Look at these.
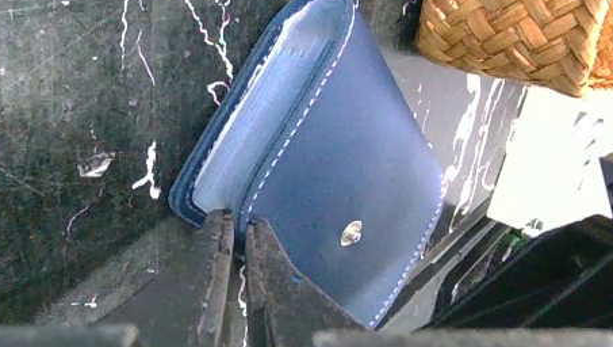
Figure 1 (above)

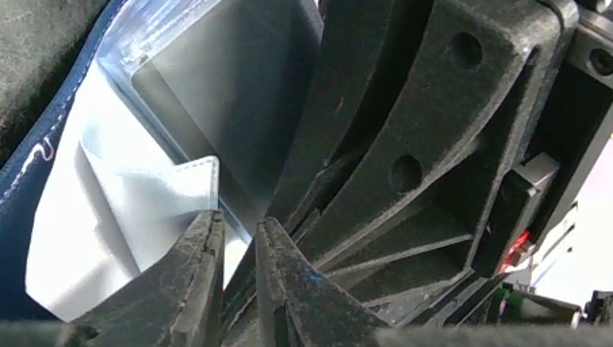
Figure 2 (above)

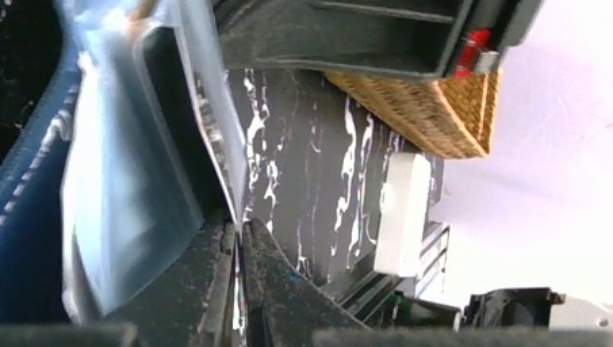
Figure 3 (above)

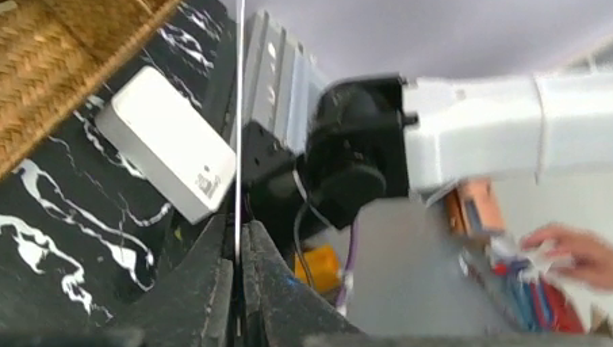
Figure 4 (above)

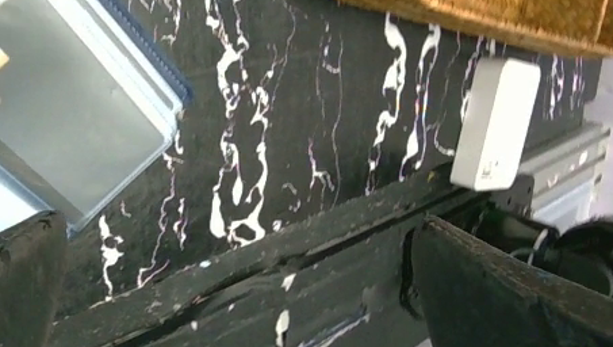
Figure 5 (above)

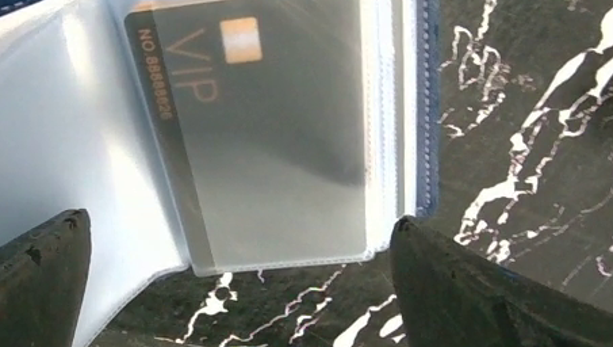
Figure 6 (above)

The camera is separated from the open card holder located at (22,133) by 12.5 centimetres.
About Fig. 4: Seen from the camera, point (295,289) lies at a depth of 9.5 centimetres.
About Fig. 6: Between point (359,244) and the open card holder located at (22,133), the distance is 10.1 centimetres.
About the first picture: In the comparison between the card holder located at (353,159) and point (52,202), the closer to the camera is point (52,202).
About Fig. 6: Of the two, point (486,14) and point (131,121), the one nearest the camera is point (131,121).
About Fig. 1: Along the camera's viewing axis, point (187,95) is 14.5 centimetres out.
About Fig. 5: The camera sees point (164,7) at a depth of 25.7 centimetres.
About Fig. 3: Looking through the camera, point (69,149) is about 11.9 centimetres away.
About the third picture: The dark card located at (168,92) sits 12.9 centimetres from the camera.
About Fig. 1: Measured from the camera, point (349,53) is 14.6 centimetres away.
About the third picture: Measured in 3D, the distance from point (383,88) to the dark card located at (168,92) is 22.3 centimetres.
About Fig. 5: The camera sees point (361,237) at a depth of 42.6 centimetres.
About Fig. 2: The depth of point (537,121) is 15.3 centimetres.
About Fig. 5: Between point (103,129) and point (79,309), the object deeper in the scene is point (79,309).
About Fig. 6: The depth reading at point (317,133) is 15.2 centimetres.
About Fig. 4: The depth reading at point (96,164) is 37.1 centimetres.
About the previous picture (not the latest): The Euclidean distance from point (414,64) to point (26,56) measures 27.6 centimetres.
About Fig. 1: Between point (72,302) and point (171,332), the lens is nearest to point (171,332).
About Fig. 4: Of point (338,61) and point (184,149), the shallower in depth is point (184,149).
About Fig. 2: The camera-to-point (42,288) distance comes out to 12.2 centimetres.
